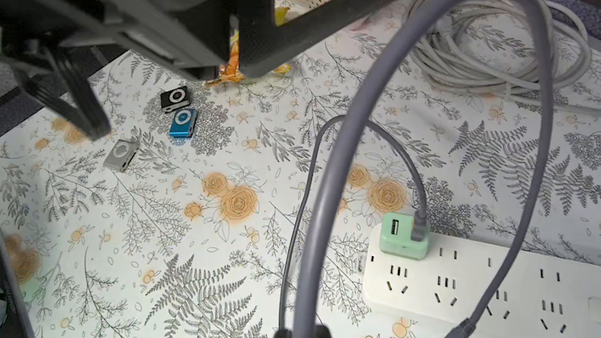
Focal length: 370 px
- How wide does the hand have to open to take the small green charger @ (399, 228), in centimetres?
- 4.0 cm or so.
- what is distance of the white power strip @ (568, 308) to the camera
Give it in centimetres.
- Depth: 30.9 cm.
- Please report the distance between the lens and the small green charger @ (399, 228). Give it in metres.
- Looks like 0.326 m.
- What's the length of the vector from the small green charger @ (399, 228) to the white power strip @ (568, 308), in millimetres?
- Around 149 mm, point to point.
